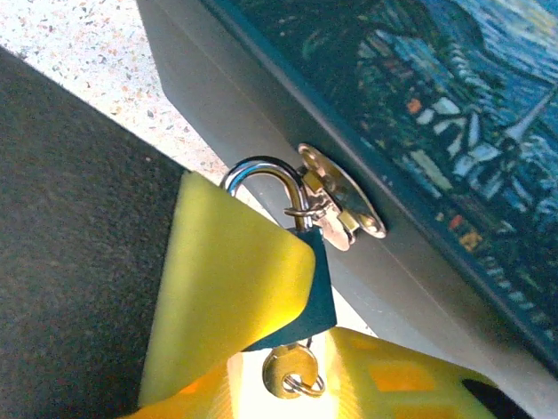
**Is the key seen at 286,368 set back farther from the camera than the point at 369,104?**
yes

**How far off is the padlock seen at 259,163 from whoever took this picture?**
0.081 m

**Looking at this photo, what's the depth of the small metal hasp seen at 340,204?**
0.076 m

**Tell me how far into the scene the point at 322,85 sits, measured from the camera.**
0.064 m

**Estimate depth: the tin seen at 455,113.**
0.066 m

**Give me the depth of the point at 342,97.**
0.064 m

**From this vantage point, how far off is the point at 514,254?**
0.058 m

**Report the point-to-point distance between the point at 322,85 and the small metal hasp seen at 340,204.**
0.025 m

